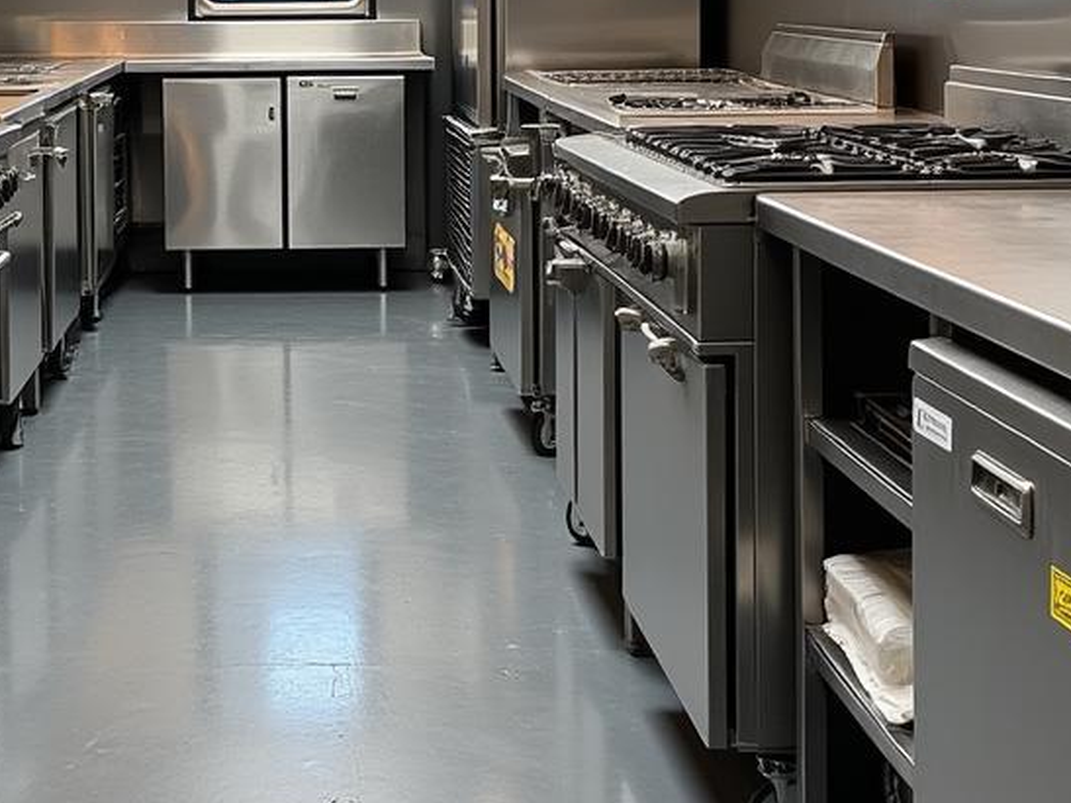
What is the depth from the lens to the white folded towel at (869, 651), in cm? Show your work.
Opposite edges: (889, 554), (889, 725)
True span parallel to the image plane: about 19.7 cm
Span in the image = 725 - 554 = 171 px
Focal length: about 1960 px
Distance = focal length * true span / span in the image = 1960 * 19.7 / 171 = 225.8 cm
